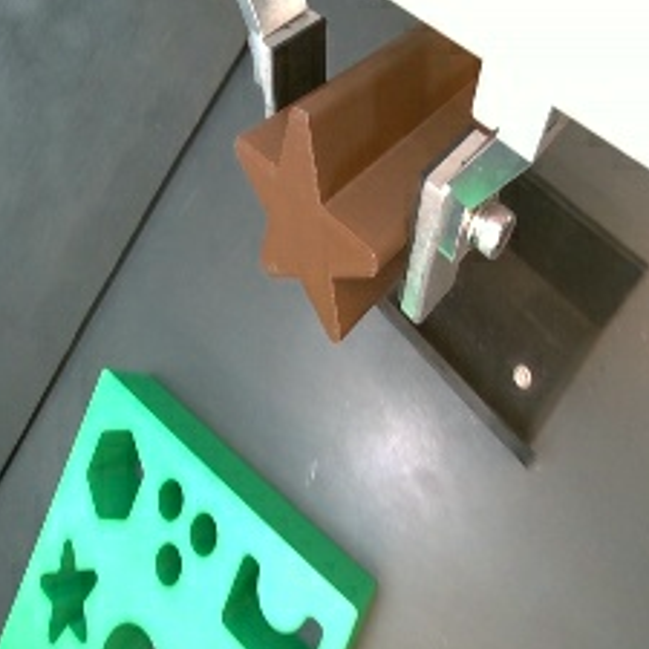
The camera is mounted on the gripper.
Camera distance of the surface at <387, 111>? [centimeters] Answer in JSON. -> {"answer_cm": 12.6}
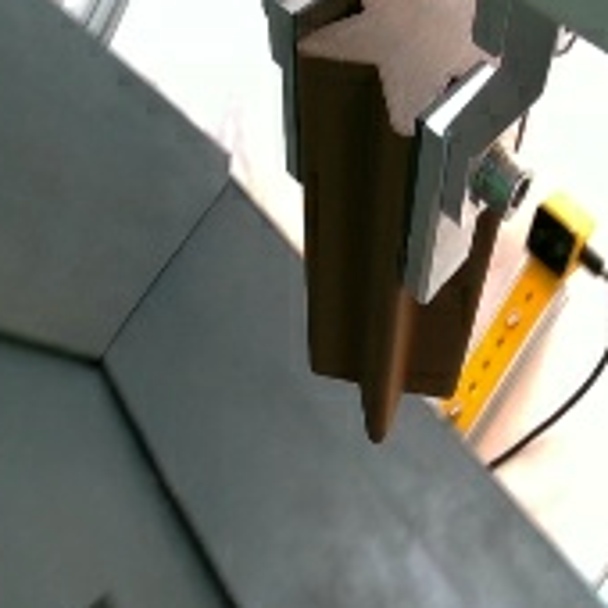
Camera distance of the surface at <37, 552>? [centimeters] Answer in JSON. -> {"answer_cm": 29.5}
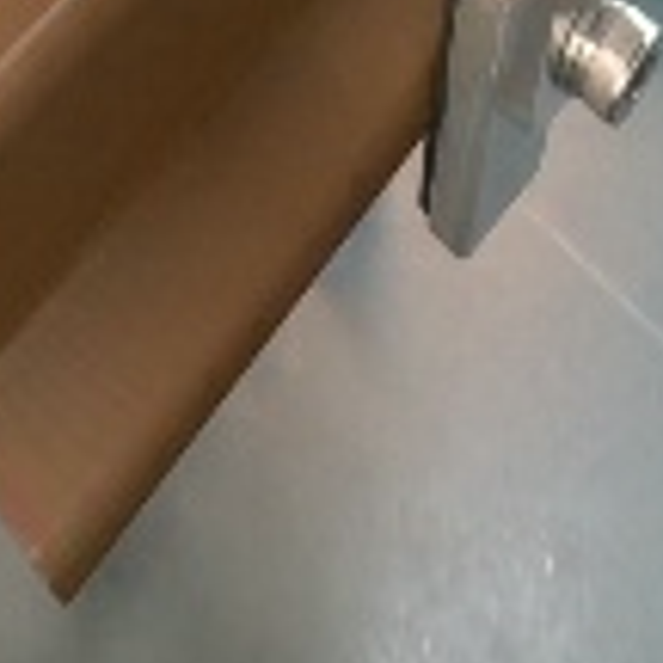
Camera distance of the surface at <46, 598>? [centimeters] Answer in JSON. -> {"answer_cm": 30.4}
